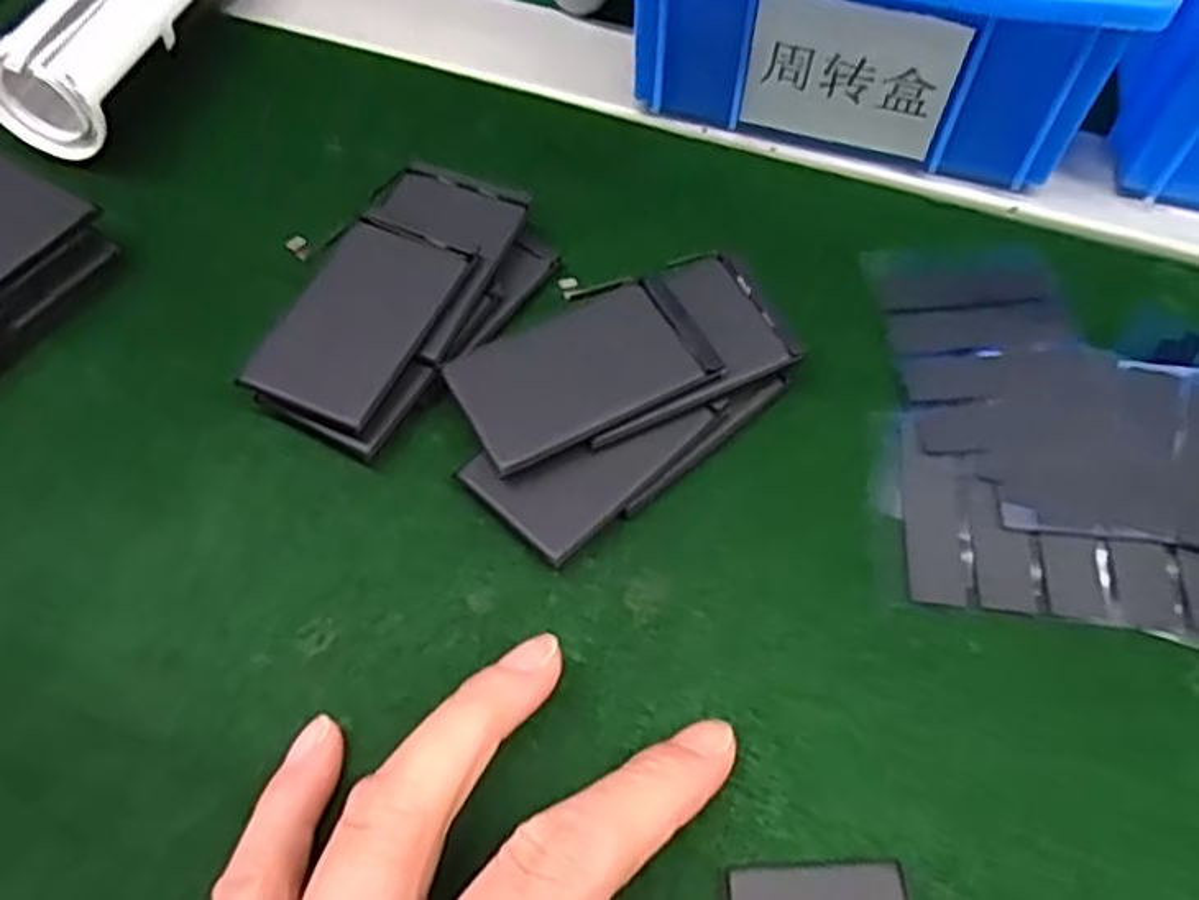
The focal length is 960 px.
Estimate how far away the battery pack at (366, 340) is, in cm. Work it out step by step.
Edges: (412, 237), (295, 407)
Actual size ~ 5.0 cm
Size in the image = sqrt((412 - 295)**2 + (407 - 237)**2) = 206 px
Distance from the camera = focal length * actual size / size in the image = 960 * 5.0 / 206 = 23.3 cm
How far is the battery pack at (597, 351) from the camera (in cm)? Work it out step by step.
Edges: (470, 425), (760, 300)
Actual size ~ 7.4 cm
Size in the image = sqrt((760 - 470)**2 + (425 - 300)**2) = 316 px
Distance from the camera = focal length * actual size / size in the image = 960 * 7.4 / 316 = 22.5 cm
